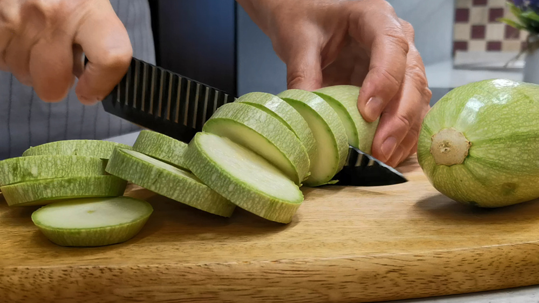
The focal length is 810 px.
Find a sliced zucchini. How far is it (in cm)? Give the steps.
Location: (168, 181)
Edge pixels: (110, 156), (232, 209)
Span in pixels = sqrt((232 - 110)^2 + (209 - 156)^2) = 133 px
True span: about 7.5 cm
Depth = focal length * true span / span in pixels = 810 * 7.5 / 133 = 45.7 cm
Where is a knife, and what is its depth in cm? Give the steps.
Location: (195, 109)
Edge pixels: (117, 86), (402, 181)
Span in pixels = sqrt((402 - 117)^2 + (181 - 86)^2) = 300 px
True span: about 21.1 cm
Depth = focal length * true span / span in pixels = 810 * 21.1 / 300 = 57.0 cm
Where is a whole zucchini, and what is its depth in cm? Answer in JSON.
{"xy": [507, 141], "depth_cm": 46.3}
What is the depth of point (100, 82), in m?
0.57
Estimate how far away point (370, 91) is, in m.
0.58
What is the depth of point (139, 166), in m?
0.46
